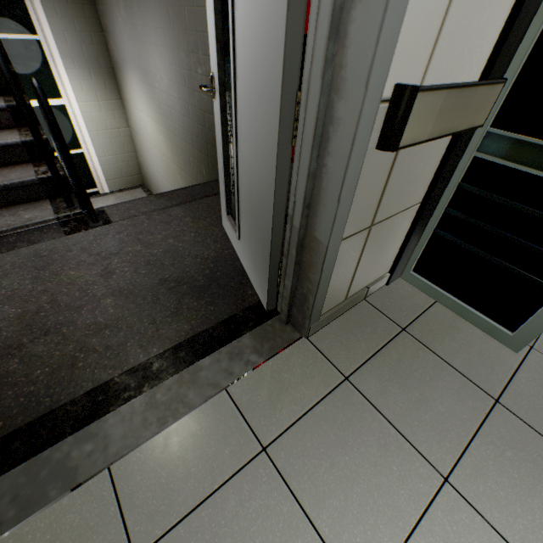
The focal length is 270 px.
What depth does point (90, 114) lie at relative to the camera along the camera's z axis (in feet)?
17.1

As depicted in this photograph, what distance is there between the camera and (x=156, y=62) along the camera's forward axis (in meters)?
3.50

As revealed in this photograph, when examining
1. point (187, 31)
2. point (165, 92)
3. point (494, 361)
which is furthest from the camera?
point (165, 92)

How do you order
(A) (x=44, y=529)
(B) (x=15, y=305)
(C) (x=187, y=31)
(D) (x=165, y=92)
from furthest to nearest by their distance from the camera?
1. (D) (x=165, y=92)
2. (C) (x=187, y=31)
3. (B) (x=15, y=305)
4. (A) (x=44, y=529)

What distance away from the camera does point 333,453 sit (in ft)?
3.58

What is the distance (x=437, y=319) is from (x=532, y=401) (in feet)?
1.76

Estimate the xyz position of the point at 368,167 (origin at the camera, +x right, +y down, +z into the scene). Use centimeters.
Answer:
(34, -37, 96)

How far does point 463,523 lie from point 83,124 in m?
7.09

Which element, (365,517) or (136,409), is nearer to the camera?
(365,517)

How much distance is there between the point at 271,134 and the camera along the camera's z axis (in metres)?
1.01

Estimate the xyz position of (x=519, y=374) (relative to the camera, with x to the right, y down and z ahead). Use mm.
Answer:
(1278, 531, 1398)

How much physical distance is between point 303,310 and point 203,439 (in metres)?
0.71

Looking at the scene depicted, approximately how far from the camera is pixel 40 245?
1.94 metres

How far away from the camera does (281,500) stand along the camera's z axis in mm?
973

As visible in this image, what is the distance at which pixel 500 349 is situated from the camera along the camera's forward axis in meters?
1.50

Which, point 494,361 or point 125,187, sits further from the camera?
point 125,187

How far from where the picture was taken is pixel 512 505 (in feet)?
3.28

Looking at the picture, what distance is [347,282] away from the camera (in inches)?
56.6

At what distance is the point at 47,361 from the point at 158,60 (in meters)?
3.79

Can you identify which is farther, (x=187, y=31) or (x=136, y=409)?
(x=187, y=31)

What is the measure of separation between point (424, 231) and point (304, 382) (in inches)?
45.0

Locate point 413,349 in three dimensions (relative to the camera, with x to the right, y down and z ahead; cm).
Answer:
(77, 43, 147)

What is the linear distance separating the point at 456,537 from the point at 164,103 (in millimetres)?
4844
